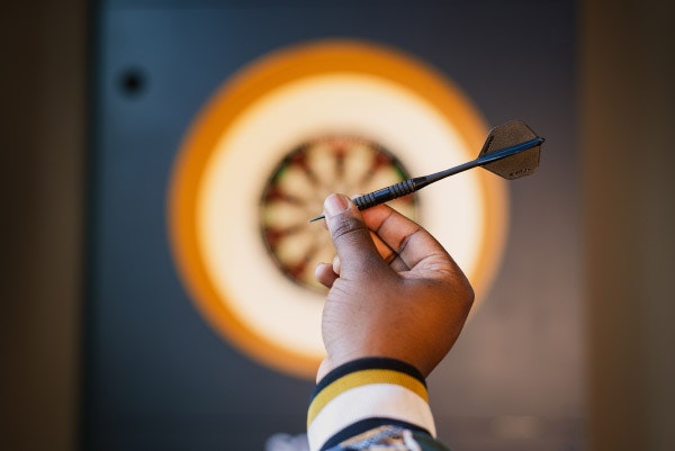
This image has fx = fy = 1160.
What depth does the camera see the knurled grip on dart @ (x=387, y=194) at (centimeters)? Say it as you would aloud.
seventy centimetres
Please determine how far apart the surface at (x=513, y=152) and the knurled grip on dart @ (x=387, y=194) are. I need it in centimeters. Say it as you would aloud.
eight centimetres
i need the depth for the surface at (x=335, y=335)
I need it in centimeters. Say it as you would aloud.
sixty-three centimetres
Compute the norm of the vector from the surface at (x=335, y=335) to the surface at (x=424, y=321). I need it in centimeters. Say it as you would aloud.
five centimetres
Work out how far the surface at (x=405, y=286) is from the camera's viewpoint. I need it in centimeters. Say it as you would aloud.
sixty-four centimetres
